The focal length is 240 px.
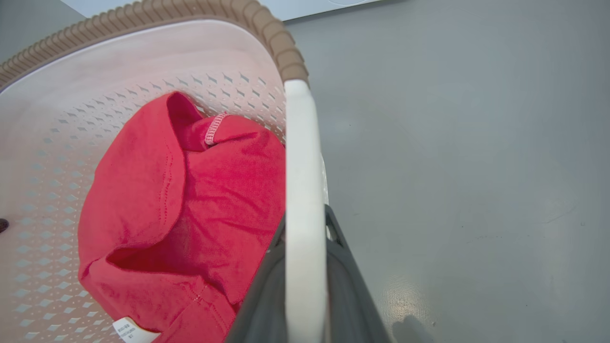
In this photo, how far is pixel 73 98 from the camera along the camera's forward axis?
0.155 m

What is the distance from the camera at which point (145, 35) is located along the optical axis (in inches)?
4.65

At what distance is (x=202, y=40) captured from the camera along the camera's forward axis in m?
0.121

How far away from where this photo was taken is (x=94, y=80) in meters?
0.146

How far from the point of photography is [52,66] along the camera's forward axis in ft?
0.428

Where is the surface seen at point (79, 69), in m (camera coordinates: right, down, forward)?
(-0.137, -0.062, 0.136)

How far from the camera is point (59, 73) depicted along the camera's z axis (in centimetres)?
13.5

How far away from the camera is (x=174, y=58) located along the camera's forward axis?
13.5 cm

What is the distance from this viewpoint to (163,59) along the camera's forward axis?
0.444ft

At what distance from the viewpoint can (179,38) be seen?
4.75 inches
